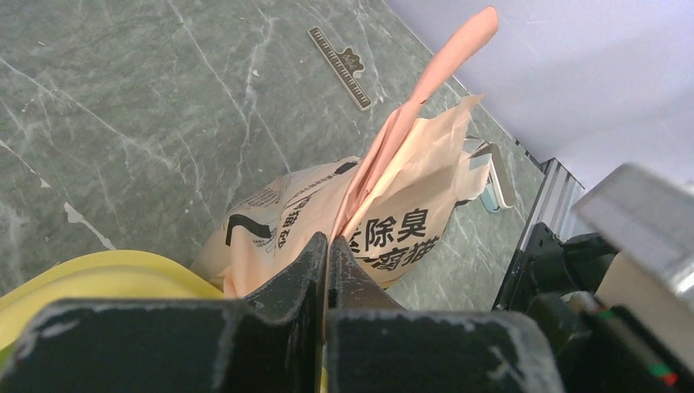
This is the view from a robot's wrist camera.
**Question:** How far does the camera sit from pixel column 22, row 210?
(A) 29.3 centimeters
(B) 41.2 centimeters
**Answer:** A

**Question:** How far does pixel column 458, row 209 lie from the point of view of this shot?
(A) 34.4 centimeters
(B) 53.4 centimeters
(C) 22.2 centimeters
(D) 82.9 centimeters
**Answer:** B

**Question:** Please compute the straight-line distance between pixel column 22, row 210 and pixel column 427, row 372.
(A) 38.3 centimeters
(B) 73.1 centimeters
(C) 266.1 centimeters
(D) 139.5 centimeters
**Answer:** A

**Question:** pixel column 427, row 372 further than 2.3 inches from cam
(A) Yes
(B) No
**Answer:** B

